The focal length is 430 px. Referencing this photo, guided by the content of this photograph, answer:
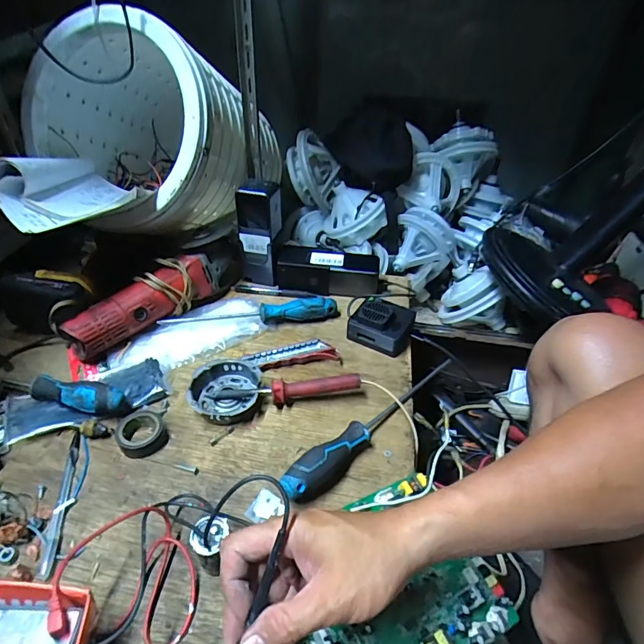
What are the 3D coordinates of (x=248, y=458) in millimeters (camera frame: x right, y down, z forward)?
(-80, 149, 472)

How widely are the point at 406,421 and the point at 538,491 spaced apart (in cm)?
21.2

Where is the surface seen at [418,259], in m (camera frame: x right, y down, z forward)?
(0.196, -0.128, 0.878)

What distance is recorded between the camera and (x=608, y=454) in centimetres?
30.4

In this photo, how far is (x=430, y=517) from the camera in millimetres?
302

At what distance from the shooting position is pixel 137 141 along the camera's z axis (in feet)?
2.602

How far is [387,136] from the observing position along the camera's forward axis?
802mm

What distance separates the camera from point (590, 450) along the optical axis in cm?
31.0

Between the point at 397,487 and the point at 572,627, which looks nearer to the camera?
the point at 397,487

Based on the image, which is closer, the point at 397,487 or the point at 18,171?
the point at 397,487

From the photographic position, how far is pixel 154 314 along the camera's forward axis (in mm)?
590

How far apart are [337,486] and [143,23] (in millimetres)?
595

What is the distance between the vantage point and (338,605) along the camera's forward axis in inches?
10.50

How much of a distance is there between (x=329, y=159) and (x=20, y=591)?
0.805 metres

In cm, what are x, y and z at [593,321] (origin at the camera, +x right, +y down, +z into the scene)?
(26.5, 0.0, 42.1)

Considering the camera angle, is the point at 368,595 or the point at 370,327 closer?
the point at 368,595

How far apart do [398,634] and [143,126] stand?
0.853 metres

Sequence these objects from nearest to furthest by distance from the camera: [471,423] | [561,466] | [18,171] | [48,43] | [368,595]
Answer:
[368,595] → [561,466] → [18,171] → [48,43] → [471,423]

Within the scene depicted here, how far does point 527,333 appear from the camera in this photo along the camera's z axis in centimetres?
88.1

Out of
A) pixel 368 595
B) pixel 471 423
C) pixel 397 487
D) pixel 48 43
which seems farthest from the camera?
pixel 471 423

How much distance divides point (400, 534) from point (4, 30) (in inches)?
56.39

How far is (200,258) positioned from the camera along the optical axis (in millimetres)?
632

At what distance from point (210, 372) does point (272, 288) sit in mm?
198
